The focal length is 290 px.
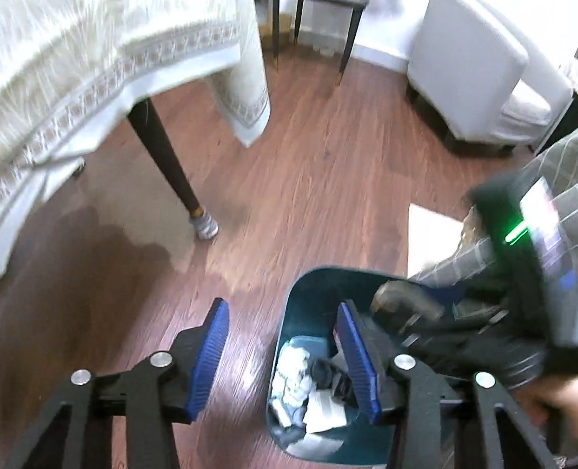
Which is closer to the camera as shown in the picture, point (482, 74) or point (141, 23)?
point (141, 23)

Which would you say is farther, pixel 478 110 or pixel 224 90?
pixel 478 110

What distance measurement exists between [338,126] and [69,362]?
1.070 metres

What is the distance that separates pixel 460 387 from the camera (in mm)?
68

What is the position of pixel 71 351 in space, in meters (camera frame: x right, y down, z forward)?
(-0.479, 0.260, 0.454)

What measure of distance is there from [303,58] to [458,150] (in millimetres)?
899

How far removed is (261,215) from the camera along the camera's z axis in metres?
0.707

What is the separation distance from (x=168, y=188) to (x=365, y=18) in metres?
1.389

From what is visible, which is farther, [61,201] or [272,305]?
[61,201]

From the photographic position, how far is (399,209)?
0.772 meters

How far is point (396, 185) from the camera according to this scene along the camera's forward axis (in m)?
0.824

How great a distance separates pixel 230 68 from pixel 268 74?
95.9 centimetres

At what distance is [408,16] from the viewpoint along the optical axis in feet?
3.598

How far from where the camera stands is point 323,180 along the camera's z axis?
79.8cm

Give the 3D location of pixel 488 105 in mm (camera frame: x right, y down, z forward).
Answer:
(681, -437, 717)

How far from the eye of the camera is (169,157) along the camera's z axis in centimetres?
43.3

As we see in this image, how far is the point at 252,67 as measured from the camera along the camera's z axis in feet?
1.054
